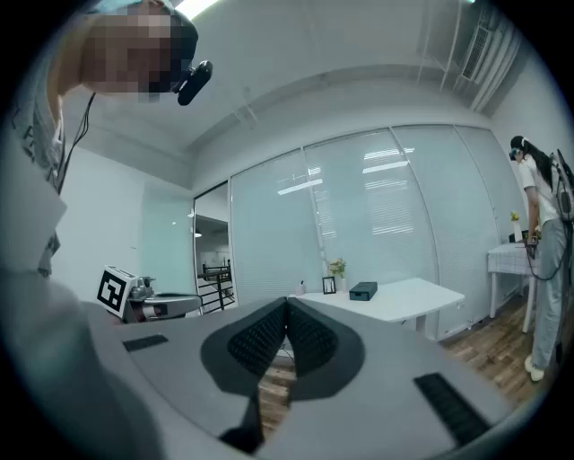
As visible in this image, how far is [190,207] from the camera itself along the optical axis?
2.032m

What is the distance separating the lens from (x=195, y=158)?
2300 millimetres

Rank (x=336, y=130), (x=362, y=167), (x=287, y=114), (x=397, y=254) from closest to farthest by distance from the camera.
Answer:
(x=397, y=254) < (x=362, y=167) < (x=336, y=130) < (x=287, y=114)

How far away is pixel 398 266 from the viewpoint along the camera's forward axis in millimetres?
995

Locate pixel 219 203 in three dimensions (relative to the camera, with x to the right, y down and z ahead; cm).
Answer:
(-131.1, -52.1, 234.6)

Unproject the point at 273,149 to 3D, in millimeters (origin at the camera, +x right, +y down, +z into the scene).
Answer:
(-197, -1073, 1610)

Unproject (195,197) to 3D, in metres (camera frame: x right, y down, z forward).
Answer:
(-1.647, -0.602, 2.076)

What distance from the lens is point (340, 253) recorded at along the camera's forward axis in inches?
47.16

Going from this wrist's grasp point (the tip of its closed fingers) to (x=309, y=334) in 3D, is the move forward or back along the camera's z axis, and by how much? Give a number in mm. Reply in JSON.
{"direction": "back", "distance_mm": 34}

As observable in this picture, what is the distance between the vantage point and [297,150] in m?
1.501

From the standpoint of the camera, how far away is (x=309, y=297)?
3.573 ft

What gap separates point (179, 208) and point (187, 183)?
0.664m

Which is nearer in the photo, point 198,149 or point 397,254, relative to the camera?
point 397,254

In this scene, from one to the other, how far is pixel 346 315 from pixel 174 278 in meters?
2.320

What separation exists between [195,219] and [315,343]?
263.2 centimetres

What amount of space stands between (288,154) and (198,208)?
6.413 feet

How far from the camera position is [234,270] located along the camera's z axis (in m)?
1.569

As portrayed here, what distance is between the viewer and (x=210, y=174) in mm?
2001

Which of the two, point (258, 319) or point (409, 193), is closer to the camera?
point (258, 319)

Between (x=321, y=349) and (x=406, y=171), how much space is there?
167.2 cm

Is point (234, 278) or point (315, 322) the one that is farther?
point (234, 278)

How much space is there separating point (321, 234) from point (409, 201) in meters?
0.926

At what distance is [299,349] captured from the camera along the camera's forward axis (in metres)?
0.082

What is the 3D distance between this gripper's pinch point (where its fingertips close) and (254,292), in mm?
1536

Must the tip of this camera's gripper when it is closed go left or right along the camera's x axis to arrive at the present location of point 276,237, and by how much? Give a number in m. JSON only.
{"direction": "left", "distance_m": 0.125}

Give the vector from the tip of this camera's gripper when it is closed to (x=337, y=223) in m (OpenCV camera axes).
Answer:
(0.471, -0.129, 1.136)

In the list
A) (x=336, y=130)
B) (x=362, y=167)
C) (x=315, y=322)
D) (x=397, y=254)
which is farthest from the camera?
(x=336, y=130)
